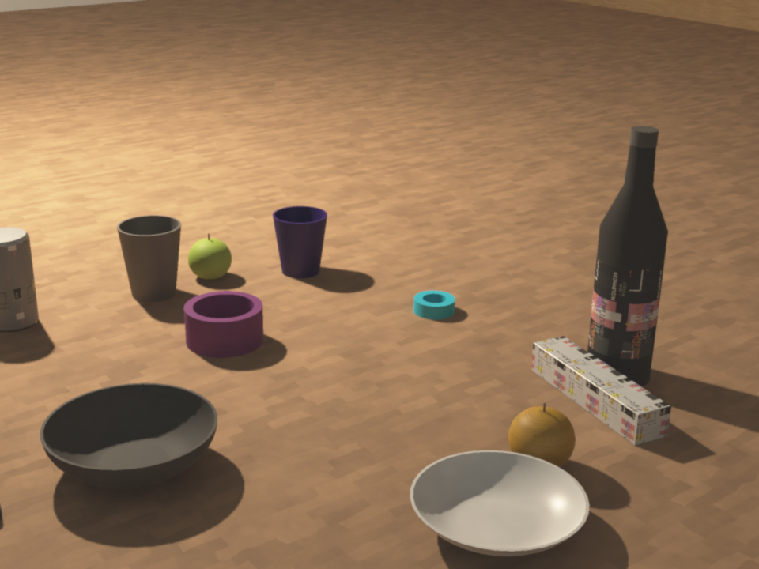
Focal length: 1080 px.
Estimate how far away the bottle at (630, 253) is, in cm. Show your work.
Actual size ~ 28.2 cm
Edge pixels: (616, 370), (646, 126)
Apparent size = sqrt((646 - 616)**2 + (370 - 126)**2) = 246 px
Depth = focal length * actual size / apparent size = 1080 * 28.2 / 246 = 123.8 cm
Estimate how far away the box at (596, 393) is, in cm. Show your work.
Actual size ~ 5.5 cm
Edge pixels: (586, 409), (613, 369)
Apparent size = sqrt((613 - 586)**2 + (409 - 369)**2) = 48 px
Depth = focal length * actual size / apparent size = 1080 * 5.5 / 48 = 123.8 cm
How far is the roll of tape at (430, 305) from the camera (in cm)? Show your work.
Actual size ~ 5.4 cm
Edge pixels: (413, 305), (454, 305)
Apparent size = 454 - 413 = 41 px
Depth = focal length * actual size / apparent size = 1080 * 5.4 / 41 = 142.2 cm
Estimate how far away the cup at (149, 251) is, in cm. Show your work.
Actual size ~ 12.4 cm
Edge pixels: (149, 215), (149, 301)
Apparent size = 301 - 215 = 86 px
Depth = focal length * actual size / apparent size = 1080 * 12.4 / 86 = 155.7 cm
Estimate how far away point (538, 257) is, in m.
1.657
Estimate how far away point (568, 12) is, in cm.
406.8
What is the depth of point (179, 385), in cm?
125.2
